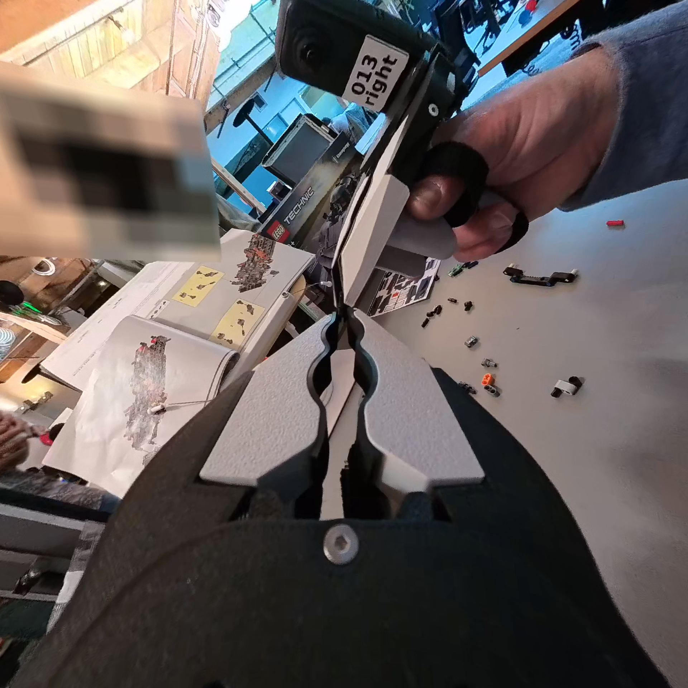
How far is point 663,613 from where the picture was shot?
6.38 inches

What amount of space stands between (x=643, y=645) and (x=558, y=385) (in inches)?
6.62

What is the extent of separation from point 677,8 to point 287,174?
2.747 ft

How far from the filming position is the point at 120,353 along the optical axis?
0.42m

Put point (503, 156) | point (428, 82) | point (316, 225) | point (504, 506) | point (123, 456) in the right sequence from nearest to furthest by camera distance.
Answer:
point (504, 506) → point (428, 82) → point (503, 156) → point (123, 456) → point (316, 225)

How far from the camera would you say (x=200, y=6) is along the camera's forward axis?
11.729 feet

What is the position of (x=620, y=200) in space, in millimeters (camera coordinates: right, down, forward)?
(329, -171, 343)

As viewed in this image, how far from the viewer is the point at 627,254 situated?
0.30 m

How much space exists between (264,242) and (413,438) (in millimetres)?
565

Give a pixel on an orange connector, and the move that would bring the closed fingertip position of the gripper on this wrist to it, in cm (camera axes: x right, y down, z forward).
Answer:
(487, 380), offset (15.7, 5.5, 16.5)

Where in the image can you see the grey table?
(558, 484)

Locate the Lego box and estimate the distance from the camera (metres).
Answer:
[309, 208], 0.656 metres

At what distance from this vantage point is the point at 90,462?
38.4 cm

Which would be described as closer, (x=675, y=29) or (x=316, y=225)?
(x=675, y=29)

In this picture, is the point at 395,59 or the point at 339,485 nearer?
the point at 395,59

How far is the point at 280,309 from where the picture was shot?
0.46 metres

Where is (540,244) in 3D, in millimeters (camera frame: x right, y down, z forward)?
(267, -134, 391)

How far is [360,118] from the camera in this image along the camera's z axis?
4.45m

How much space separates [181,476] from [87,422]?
0.47m

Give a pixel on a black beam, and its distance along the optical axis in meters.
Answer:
(540, 277), 0.360 meters

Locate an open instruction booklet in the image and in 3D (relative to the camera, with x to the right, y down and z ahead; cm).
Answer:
(223, 297), at (-20.3, -7.7, 48.5)

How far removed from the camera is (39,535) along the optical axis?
0.54 m
